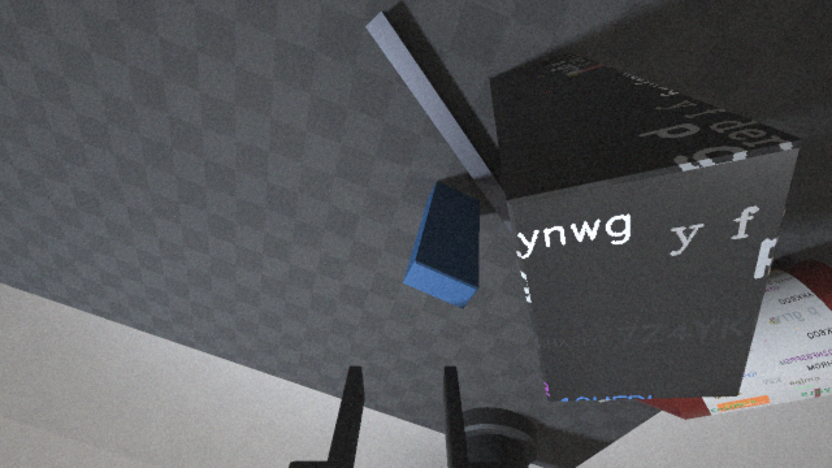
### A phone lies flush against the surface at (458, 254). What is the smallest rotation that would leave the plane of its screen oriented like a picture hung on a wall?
about 0°

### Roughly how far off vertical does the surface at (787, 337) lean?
about 39°

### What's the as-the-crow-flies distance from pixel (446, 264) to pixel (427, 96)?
about 91 mm

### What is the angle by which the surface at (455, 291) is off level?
about 0°

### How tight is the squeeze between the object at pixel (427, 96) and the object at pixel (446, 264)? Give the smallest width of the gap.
about 8 mm

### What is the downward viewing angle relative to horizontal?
about 56°

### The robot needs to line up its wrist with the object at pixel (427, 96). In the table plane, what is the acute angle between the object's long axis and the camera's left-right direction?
about 52°

